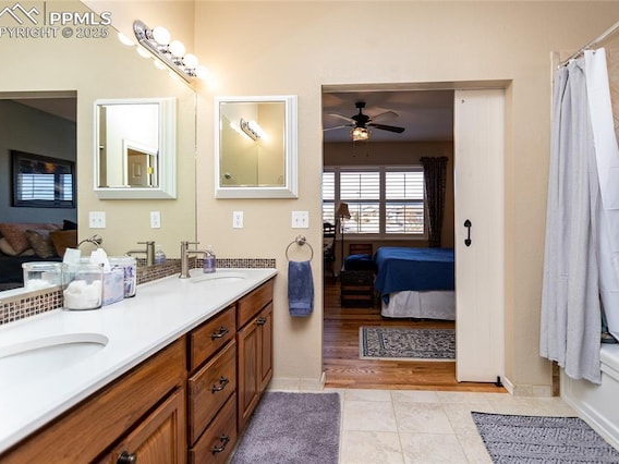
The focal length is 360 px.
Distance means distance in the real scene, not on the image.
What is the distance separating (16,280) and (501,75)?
8.81 ft

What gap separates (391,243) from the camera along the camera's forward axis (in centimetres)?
667

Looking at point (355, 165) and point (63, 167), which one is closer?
point (63, 167)

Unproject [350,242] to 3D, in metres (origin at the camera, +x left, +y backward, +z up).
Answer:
(-0.76, -6.72, -0.19)

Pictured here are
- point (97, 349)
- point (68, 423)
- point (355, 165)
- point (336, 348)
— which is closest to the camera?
point (68, 423)

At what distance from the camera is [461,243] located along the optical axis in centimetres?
247

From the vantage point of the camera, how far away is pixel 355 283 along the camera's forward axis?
15.3ft

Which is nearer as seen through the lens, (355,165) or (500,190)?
(500,190)

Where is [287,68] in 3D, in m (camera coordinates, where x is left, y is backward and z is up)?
(0.15, -2.41, 1.08)

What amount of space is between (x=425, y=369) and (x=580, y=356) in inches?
41.4

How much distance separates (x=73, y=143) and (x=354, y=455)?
1834 mm

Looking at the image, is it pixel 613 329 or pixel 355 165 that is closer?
pixel 613 329

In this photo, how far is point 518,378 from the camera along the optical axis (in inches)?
90.1

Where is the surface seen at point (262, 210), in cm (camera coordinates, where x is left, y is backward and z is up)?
(32, -246, 14)

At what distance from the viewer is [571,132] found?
6.63 feet

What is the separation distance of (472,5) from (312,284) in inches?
81.1

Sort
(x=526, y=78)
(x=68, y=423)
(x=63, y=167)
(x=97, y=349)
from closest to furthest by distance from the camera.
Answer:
(x=68, y=423) < (x=97, y=349) < (x=63, y=167) < (x=526, y=78)

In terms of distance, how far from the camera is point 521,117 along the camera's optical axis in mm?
2262

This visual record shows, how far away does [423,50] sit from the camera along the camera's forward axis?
2.32 meters

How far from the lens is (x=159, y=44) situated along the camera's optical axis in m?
2.01

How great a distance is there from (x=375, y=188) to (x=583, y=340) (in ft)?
16.4

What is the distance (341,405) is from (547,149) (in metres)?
2.05

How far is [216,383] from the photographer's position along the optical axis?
142 centimetres
